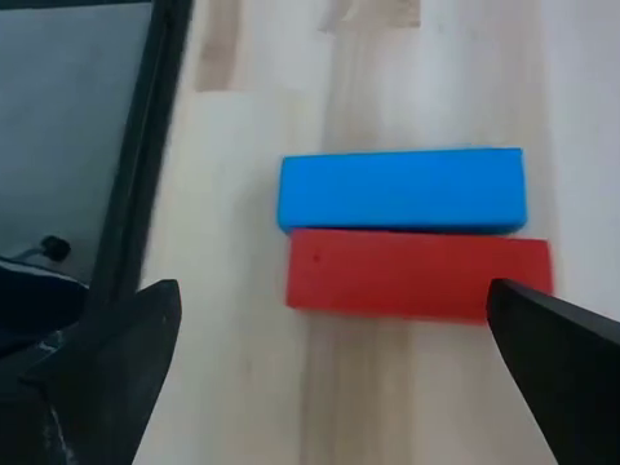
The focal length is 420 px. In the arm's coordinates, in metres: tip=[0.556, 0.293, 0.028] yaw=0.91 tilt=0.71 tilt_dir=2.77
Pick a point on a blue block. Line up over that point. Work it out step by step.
Blue block: pixel (404, 191)
Going straight down, the gripper lands at: (352, 307)
Error right in the image ≈ 0.018 m
Error up in the image ≈ 0.034 m
Image right, in the arm's axes = (cos(yaw), sin(yaw)) = (cos(0.91), sin(0.91)) = (0.614, 0.790)
Image up, in the arm's axes = (-sin(yaw), cos(yaw)) = (-0.790, 0.614)
Move = error right · image right + error up · image up = 0.018 · (0.614, 0.790) + 0.034 · (-0.790, 0.614) = (-0.016, 0.035) m
New position = tip + move = (0.556, 0.293) + (-0.016, 0.035) = (0.540, 0.328) m
Length of the move = √((-0.016)² + 0.035²) = 0.038 m
Lined up already (within 0.02 m)? 0.038 ≥ 0.02, so no
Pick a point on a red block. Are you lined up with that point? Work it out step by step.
Red block: pixel (416, 274)
Going straight down, the gripper lands at: (352, 307)
Error right in the image ≈ 0.019 m
Error up in the image ≈ 0.010 m
Image right, in the arm's axes = (cos(yaw), sin(yaw)) = (cos(0.91), sin(0.91)) = (0.614, 0.790)
Image up, in the arm's axes = (-sin(yaw), cos(yaw)) = (-0.790, 0.614)
Move = error right · image right + error up · image up = 0.019 · (0.614, 0.790) + 0.010 · (-0.790, 0.614) = (0.004, 0.021) m
New position = tip + move = (0.556, 0.293) + (0.004, 0.021) = (0.560, 0.314) m
Length of the move = √(0.004² + 0.021²) = 0.021 m
Lined up (within 0.02 m)? 0.021 ≥ 0.02, so no
